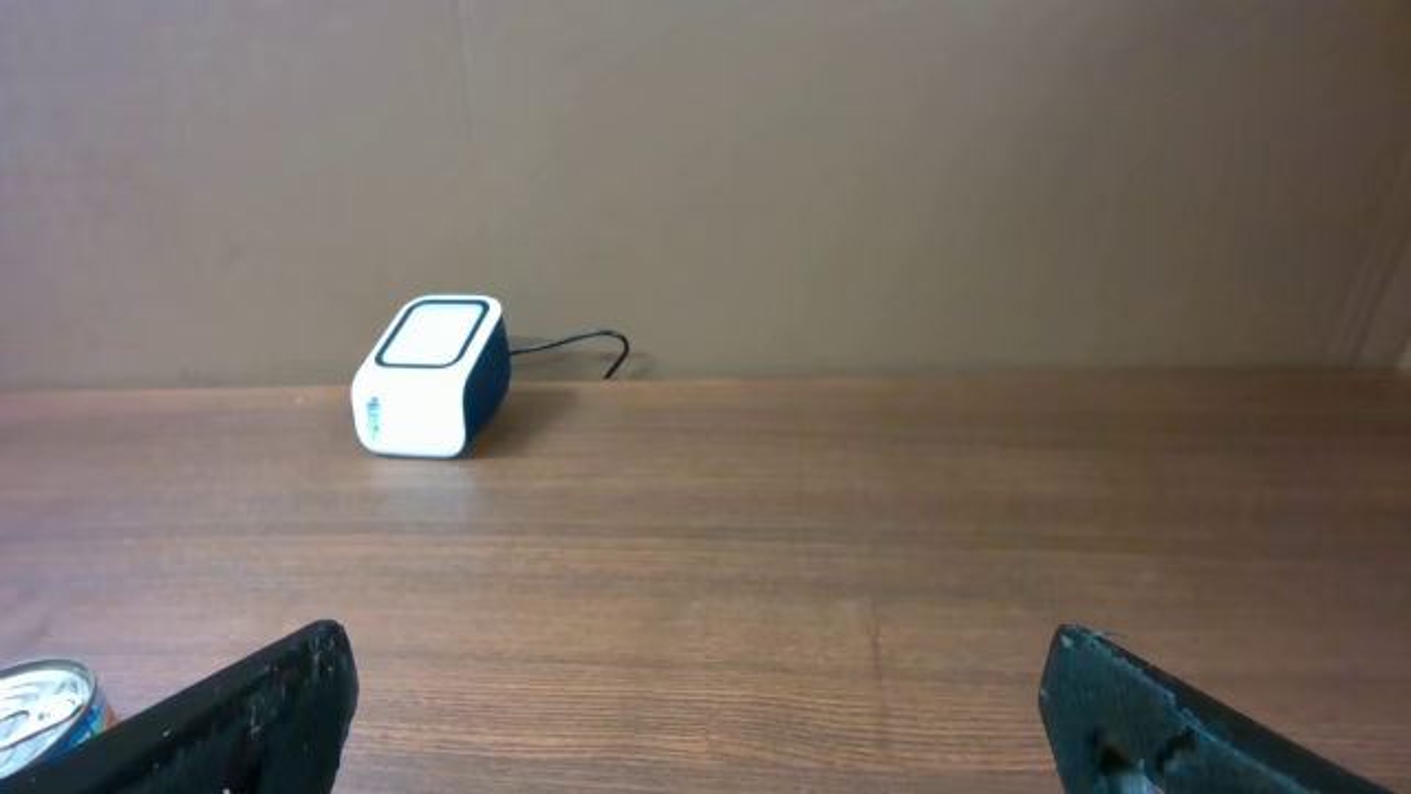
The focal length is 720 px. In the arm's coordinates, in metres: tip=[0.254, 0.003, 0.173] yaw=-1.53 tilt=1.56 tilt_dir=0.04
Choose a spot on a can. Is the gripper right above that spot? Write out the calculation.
Can: pixel (56, 713)
Going straight down, the gripper lands: below the picture
Offset right in the picture: about -0.269 m
Offset up in the picture: about 0.132 m
Picture right, in the arm's axes = (cos(yaw), sin(yaw)) = (cos(-1.53), sin(-1.53)) = (0.041, -0.999)
Picture up, in the arm's axes = (-sin(yaw), cos(yaw)) = (0.999, 0.041)
Move = offset right * picture right + offset up * picture up = -0.269 * (0.041, -0.999) + 0.132 * (0.999, 0.041) = (0.121, 0.274) m
New position = tip + move = (0.254, 0.003) + (0.121, 0.274) = (0.375, 0.277) m
Distance to move = sqrt(0.121^2 + 0.274^2) = 0.300 m
Lined up (within 0.02 m)? 0.300 >= 0.02, so no
